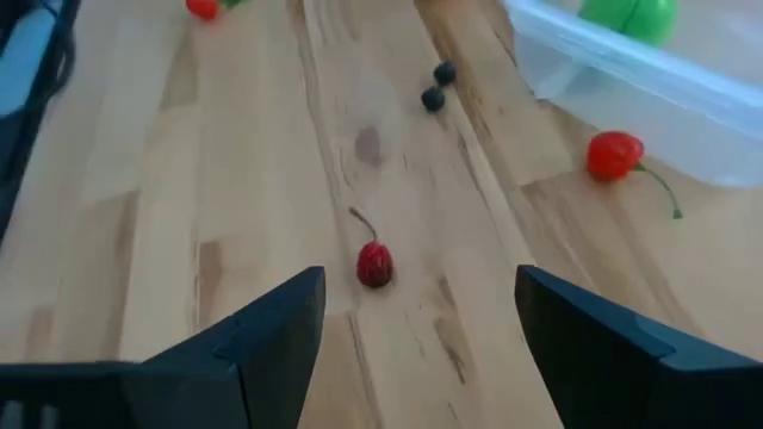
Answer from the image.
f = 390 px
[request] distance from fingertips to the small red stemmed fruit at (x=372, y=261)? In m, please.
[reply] 0.088 meters
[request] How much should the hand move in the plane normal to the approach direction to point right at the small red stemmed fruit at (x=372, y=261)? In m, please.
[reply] left: 0.017 meters, down: 0.034 meters
